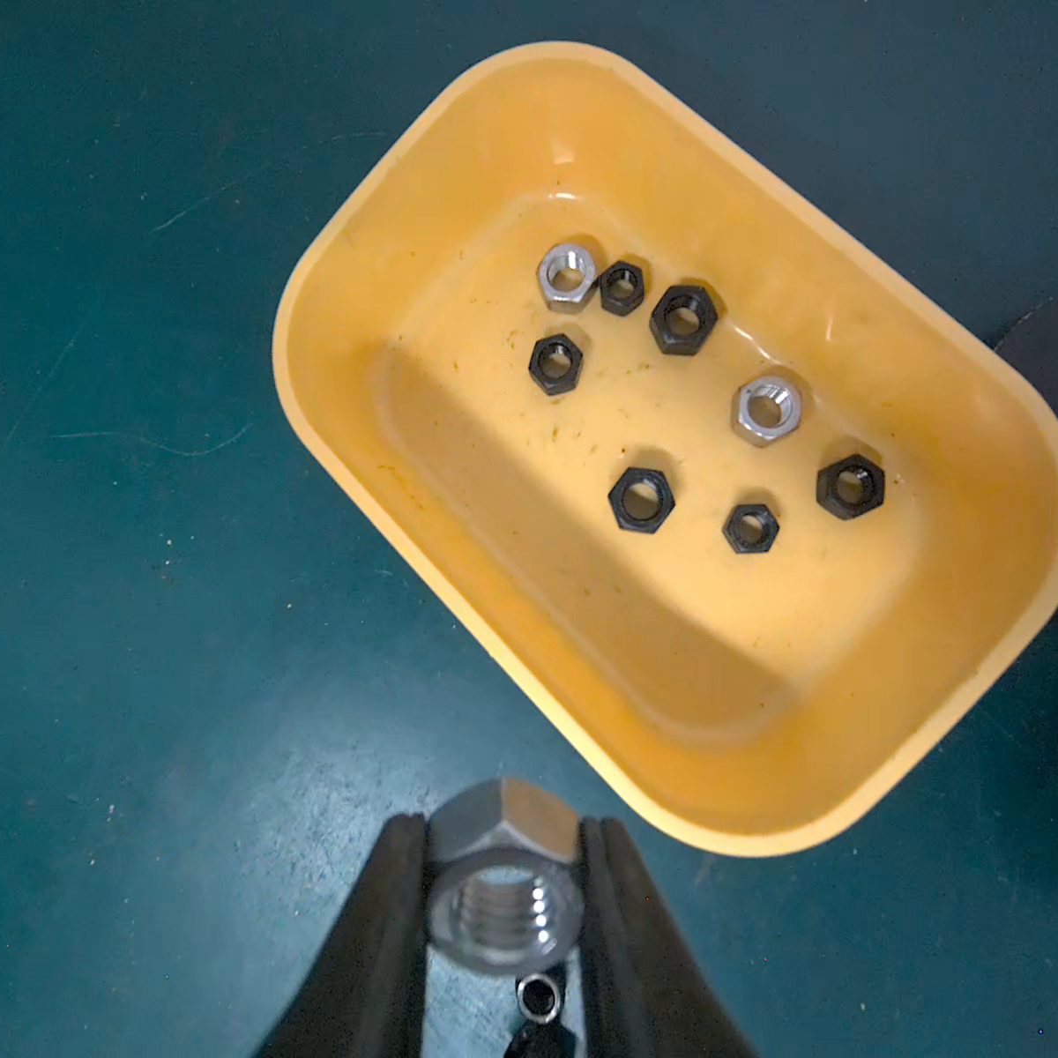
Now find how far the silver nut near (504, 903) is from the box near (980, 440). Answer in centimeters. 20.7 cm.
